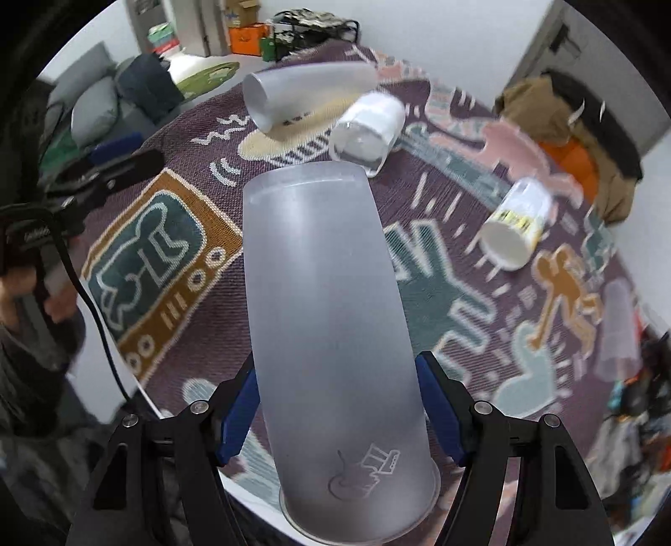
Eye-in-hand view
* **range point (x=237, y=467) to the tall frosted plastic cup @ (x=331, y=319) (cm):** 19
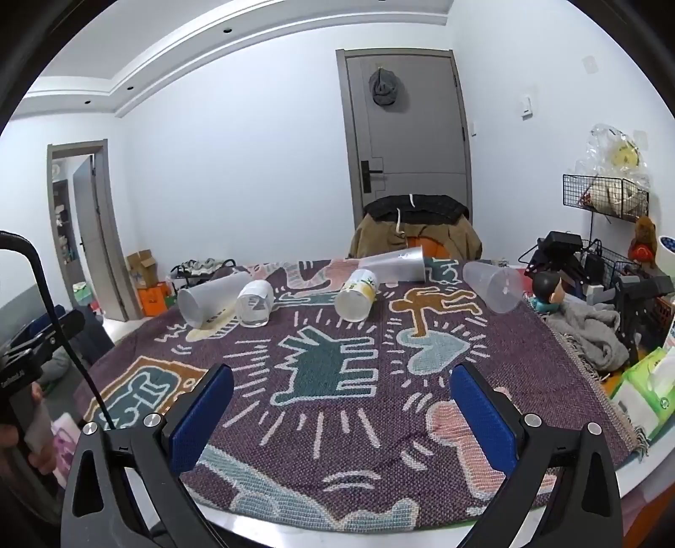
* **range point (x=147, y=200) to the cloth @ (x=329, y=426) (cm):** 269
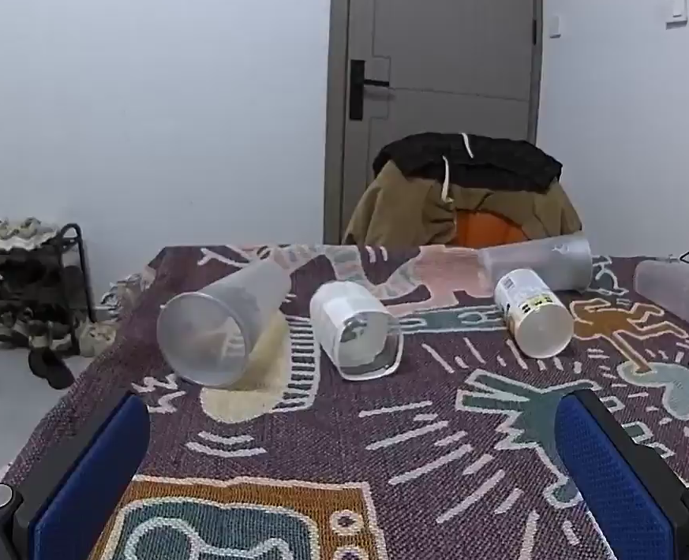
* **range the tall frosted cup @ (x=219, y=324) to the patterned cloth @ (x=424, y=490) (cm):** 21
